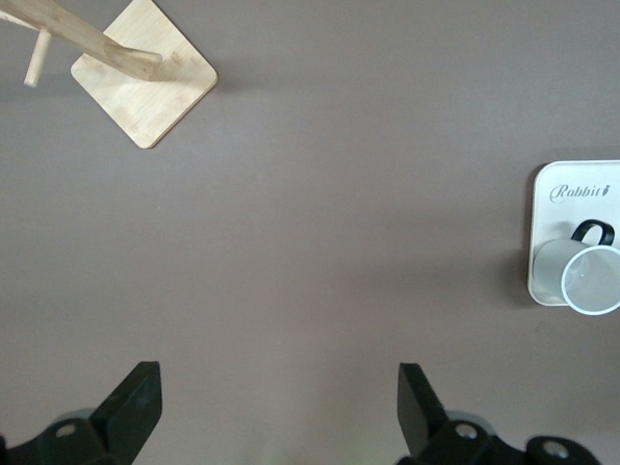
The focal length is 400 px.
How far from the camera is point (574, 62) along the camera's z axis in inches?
22.75

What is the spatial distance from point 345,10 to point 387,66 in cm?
9.7

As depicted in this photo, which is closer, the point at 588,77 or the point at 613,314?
the point at 588,77

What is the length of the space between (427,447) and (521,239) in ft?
1.956

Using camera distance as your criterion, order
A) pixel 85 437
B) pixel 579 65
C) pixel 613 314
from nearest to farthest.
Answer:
pixel 85 437 < pixel 579 65 < pixel 613 314

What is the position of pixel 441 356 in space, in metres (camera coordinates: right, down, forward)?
(0.211, 0.198, 0.647)

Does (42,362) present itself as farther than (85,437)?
Yes

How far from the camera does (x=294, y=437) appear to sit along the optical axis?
2.202ft

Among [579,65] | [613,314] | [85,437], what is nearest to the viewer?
[85,437]

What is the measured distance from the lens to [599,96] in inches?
23.01

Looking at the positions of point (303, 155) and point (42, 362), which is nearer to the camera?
point (303, 155)

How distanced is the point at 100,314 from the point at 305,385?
1.154ft

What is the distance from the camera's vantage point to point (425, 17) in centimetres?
57.1

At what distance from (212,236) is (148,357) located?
0.231 m

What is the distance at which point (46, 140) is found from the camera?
60.5cm

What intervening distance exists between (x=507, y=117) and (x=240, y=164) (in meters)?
0.399

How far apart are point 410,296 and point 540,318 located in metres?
0.210

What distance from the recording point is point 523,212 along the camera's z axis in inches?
24.08

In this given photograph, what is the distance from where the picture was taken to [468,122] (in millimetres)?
592

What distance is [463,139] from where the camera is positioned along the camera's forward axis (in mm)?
596

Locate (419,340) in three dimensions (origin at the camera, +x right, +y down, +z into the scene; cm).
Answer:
(17.5, 17.2, 64.3)

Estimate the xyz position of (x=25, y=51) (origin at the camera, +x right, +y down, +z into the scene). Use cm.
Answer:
(-42.2, -26.8, 58.7)

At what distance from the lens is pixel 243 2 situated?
572mm
